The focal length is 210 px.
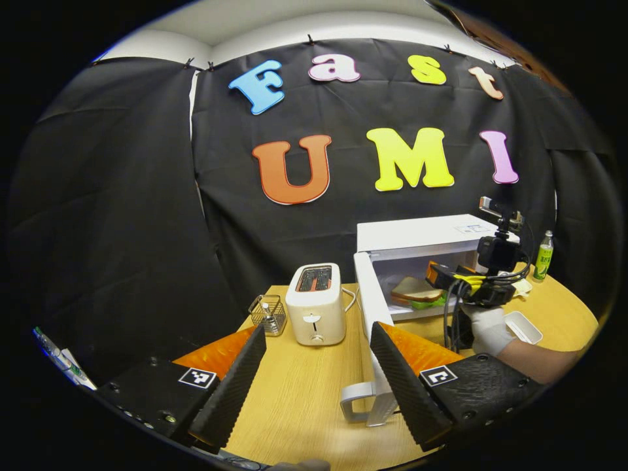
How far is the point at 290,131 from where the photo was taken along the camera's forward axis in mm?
705

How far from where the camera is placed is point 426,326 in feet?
1.356

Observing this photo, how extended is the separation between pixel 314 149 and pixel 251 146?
24.7 centimetres

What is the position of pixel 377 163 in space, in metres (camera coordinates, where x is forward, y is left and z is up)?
(0.710, -0.235, 0.304)

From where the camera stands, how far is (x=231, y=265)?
0.811 metres

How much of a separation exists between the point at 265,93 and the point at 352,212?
0.677m

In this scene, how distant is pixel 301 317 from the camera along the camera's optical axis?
39.8 centimetres

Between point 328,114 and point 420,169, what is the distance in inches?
16.77

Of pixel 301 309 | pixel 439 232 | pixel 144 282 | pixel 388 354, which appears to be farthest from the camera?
pixel 144 282

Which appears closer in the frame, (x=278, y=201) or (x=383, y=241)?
(x=383, y=241)

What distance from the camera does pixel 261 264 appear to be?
2.700 ft

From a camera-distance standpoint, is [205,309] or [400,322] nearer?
[400,322]

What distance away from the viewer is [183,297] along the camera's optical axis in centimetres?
64.3

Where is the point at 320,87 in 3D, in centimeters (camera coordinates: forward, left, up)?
(64.9, -1.7, 68.1)

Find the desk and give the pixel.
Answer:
(303, 399)

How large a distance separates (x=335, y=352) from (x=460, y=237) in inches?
16.02

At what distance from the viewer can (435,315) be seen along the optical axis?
42.9 centimetres

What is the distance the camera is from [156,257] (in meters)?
0.573
